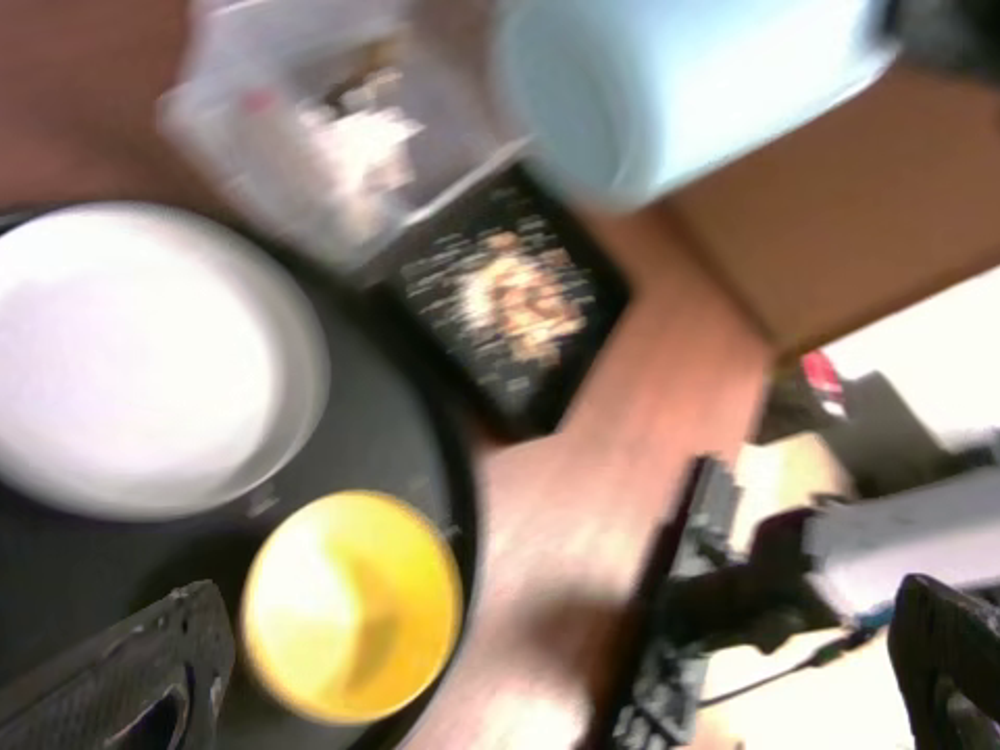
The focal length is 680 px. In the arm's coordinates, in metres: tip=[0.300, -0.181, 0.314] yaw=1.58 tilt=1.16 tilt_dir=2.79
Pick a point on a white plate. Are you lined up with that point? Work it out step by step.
White plate: at (126, 351)
Going straight down, the gripper lands at: (109, 743)
Error right in the image ≈ -0.056 m, ignoring height (the point only appears right of the landing spot because of the viewpoint)
Error up in the image ≈ 0.196 m
Image right, in the arm's axes = (cos(yaw), sin(yaw)) = (cos(1.58), sin(1.58)) = (-0.009, 1.000)
Image up, in the arm's axes = (-sin(yaw), cos(yaw)) = (-1.000, -0.009)
Move = error right × image right + error up × image up = -0.056 × (-0.009, 1.000) + 0.196 × (-1.000, -0.009) = (-0.195, -0.058) m
New position = tip + move = (0.300, -0.181) + (-0.195, -0.058) = (0.105, -0.239) m
Distance to move = √((-0.195)² + (-0.058)²) = 0.203 m
Lined up (within 0.02 m)? 0.203 ≥ 0.02, so no
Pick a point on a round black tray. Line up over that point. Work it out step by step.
Round black tray: at (23, 576)
Going straight down, the gripper lands at: (109, 743)
Error right in the image ≈ -0.057 m
Error up in the image ≈ 0.067 m
Image right, in the arm's axes = (cos(yaw), sin(yaw)) = (cos(1.58), sin(1.58)) = (-0.009, 1.000)
Image up, in the arm's axes = (-sin(yaw), cos(yaw)) = (-1.000, -0.009)
Move = error right × image right + error up × image up = -0.057 × (-0.009, 1.000) + 0.067 × (-1.000, -0.009) = (-0.066, -0.058) m
New position = tip + move = (0.300, -0.181) + (-0.066, -0.058) = (0.234, -0.239) m
Distance to move = √((-0.066)² + (-0.058)²) = 0.088 m
Lined up already (within 0.02 m)? 0.088 ≥ 0.02, so no
